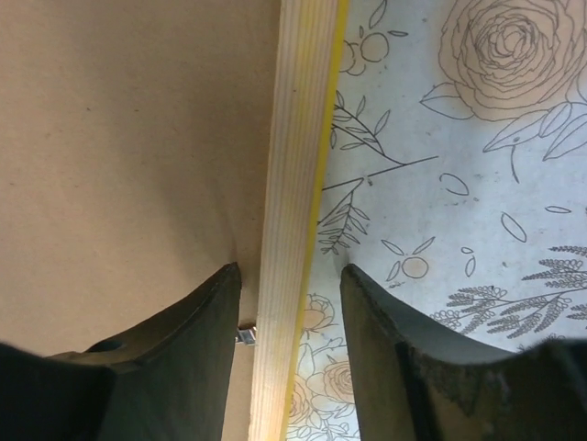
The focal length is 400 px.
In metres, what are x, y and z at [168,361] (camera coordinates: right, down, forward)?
(-0.022, 0.024, 0.068)

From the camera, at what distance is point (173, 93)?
5.10 inches

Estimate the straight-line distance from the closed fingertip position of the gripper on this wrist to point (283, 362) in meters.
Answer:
0.039

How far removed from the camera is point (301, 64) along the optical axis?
0.115 m

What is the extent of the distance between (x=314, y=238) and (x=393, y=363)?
75 mm

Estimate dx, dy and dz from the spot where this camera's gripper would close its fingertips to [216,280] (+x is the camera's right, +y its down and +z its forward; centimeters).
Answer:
(-2.3, -0.2, -2.7)

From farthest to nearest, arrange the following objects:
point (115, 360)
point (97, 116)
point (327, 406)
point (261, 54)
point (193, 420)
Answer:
point (327, 406) → point (97, 116) → point (261, 54) → point (193, 420) → point (115, 360)

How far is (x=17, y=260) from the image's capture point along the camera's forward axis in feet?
0.587

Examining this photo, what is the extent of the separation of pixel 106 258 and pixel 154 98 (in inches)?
2.89

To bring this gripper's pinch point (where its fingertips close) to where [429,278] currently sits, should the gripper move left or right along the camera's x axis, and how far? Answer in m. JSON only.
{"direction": "right", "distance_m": 0.051}

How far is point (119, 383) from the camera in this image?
0.162ft

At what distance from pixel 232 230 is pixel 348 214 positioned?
0.141 feet

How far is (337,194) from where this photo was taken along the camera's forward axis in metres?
0.139

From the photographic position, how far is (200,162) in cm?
13.7

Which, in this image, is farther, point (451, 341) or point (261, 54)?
point (261, 54)

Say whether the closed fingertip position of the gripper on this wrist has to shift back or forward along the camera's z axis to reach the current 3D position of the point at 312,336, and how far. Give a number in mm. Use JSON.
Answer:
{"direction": "forward", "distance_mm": 19}

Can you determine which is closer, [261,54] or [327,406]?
[261,54]

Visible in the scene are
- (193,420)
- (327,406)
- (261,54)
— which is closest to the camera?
(193,420)

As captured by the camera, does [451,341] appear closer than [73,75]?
Yes

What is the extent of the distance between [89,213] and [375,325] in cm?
12.4

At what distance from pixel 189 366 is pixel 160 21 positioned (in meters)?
0.104

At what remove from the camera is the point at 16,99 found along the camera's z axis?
14.5cm

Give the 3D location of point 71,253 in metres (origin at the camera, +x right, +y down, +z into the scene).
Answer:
(-0.095, 0.014, 0.169)

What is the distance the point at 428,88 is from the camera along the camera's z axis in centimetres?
11.9

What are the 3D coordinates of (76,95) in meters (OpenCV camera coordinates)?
(-0.076, -0.044, 0.139)

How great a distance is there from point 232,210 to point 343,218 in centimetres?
4.0

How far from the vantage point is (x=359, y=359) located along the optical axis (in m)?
0.115
